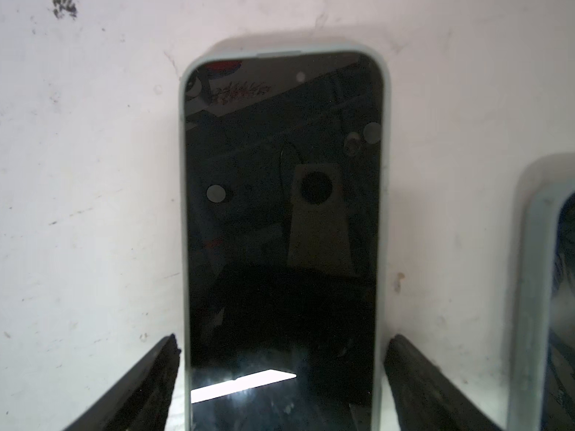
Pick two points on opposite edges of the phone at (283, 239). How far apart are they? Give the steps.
Actual span ≈ 6.8 cm
Edge pixels: (186, 241), (378, 238)
Span in pixels = sqrt((378 - 186)^2 + (241 - 238)^2) = 192 px
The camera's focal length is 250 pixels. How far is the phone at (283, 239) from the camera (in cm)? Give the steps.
Distance = focal length * actual span / span in pixels = 250 * 6.8 / 192 = 8.9 cm
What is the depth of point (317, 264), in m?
0.086
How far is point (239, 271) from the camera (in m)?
0.090
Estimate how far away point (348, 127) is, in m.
0.082
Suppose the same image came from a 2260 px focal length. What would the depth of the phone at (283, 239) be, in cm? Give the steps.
Distance = focal length * actual span / span in pixels = 2260 * 6.8 / 192 = 80.0 cm
